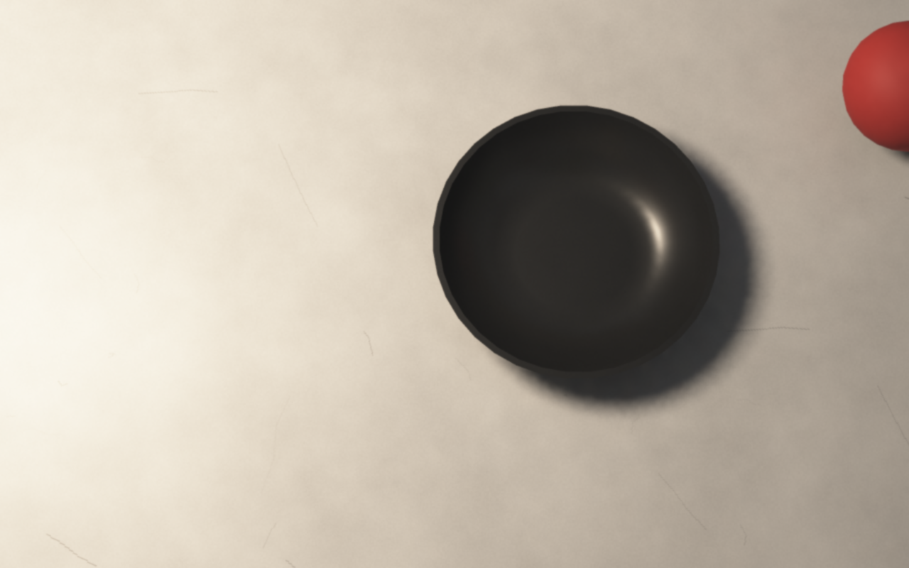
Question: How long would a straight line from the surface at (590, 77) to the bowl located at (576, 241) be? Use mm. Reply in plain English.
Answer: The estimated distance from the bowl located at (576, 241) to the surface at (590, 77) is 84 mm.

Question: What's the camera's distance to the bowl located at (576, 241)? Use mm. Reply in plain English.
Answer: The range from the camera to the bowl located at (576, 241) is 931 mm.

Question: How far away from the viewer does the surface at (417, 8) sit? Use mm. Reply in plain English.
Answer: The surface at (417, 8) is at a depth of 968 mm.

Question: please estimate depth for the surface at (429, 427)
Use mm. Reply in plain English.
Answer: Relative to the camera, the surface at (429, 427) sits at a depth of 910 mm.

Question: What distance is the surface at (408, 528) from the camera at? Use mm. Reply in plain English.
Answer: The surface at (408, 528) has a depth from the camera of 897 mm.

